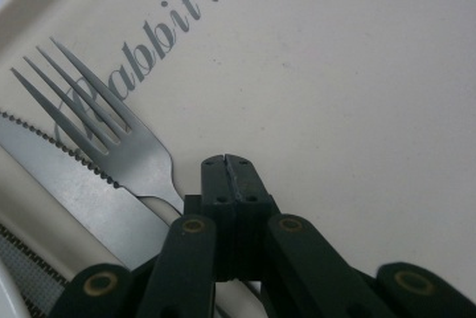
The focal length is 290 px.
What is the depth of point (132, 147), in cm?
11.5
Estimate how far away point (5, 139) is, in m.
0.112
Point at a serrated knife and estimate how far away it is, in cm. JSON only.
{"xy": [110, 212], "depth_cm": 10.9}
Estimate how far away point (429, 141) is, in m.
0.123
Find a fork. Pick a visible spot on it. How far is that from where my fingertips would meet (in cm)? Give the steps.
Where the fingertips would meet: pixel (225, 178), depth ≈ 11.4 cm
Fork: pixel (135, 162), depth ≈ 11.4 cm
Ahead = object depth − fingertip depth = 11.4 − 11.4 = 0.0 cm
Right of the fingertips ≈ -3.6 cm
Down from the fingertips ≈ -0.6 cm
Straight-line distance = √(ahead² + right² + down²) = √(0.0² + (-3.6)² + (-0.6)²) = 3.6 cm
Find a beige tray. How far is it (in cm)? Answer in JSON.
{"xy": [328, 90], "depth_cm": 12.4}
